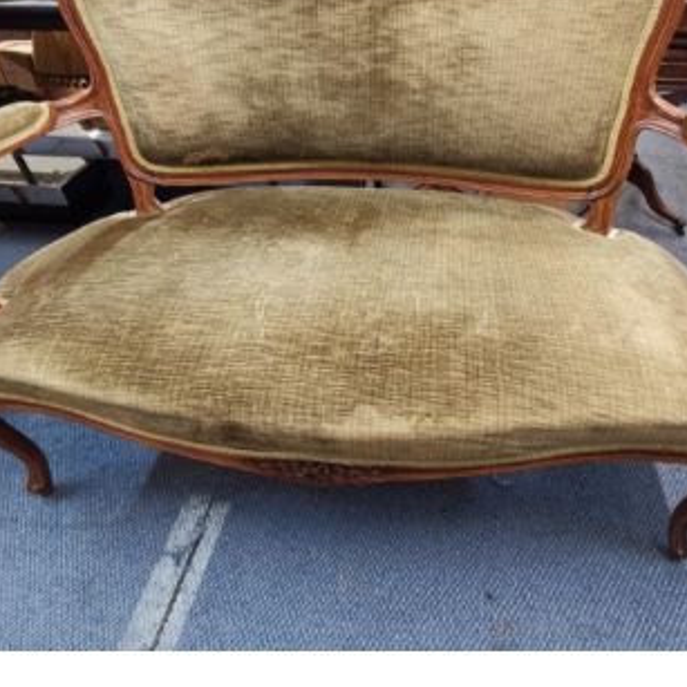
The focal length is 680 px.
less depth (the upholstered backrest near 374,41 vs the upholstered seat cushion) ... the upholstered seat cushion
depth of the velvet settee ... 1.040m
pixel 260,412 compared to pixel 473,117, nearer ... pixel 260,412
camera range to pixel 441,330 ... 0.902m
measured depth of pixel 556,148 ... 1.115m
